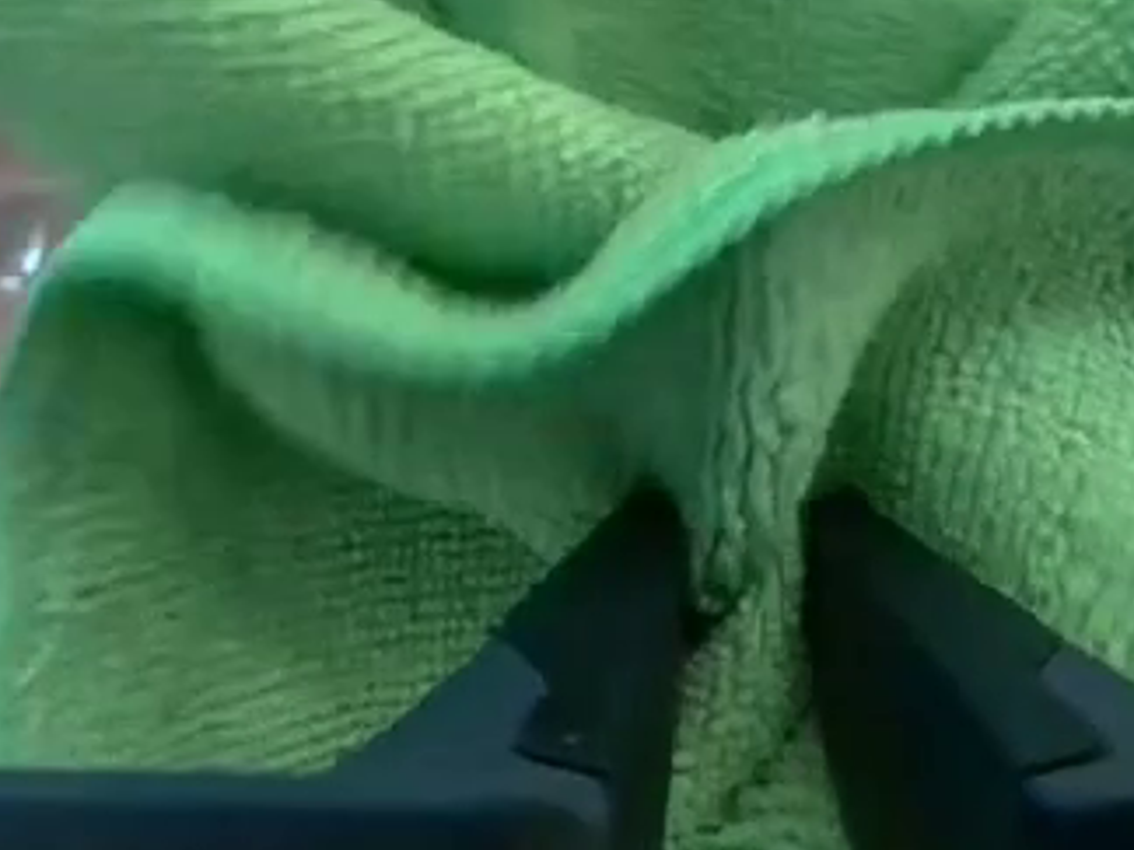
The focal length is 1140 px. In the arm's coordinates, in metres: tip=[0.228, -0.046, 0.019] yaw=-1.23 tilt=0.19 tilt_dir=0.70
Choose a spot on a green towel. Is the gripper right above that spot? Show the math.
Green towel: pixel (400, 138)
Spot straight below the gripper: (757, 553)
Error right in the image ≈ -0.031 m
Error up in the image ≈ 0.039 m
Image right, in the arm's axes = (cos(yaw), sin(yaw)) = (cos(-1.23), sin(-1.23)) = (0.334, -0.942)
Image up, in the arm's axes = (-sin(yaw), cos(yaw)) = (0.942, 0.334)
Move = error right × image right + error up × image up = -0.031 × (0.334, -0.942) + 0.039 × (0.942, 0.334) = (0.026, 0.042) m
Target = tip + move = (0.228, -0.046) + (0.026, 0.042) = (0.254, -0.004) m
Distance to move = √(0.026² + 0.042²) = 0.049 m
Lined up (within 0.02 m)? 0.049 ≥ 0.02, so no
